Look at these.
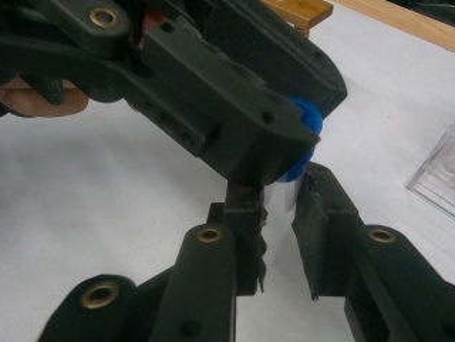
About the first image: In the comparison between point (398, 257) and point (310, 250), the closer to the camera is point (398, 257).
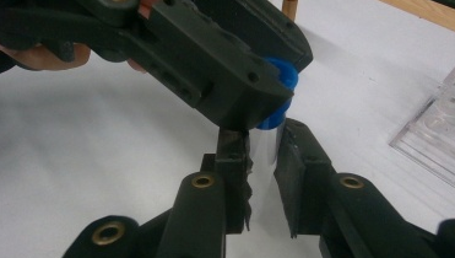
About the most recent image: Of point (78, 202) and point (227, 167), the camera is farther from point (78, 202).
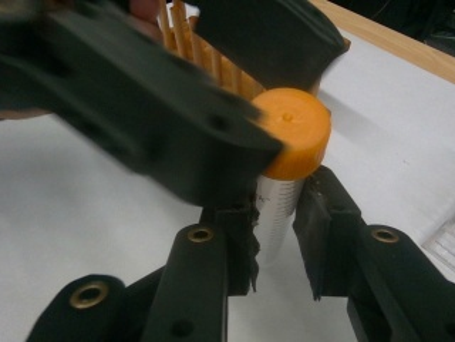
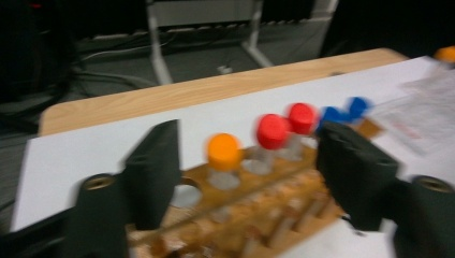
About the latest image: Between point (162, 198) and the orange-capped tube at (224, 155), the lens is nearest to point (162, 198).
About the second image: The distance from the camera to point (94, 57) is 12.0in.
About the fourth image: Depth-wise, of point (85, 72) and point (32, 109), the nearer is point (32, 109).
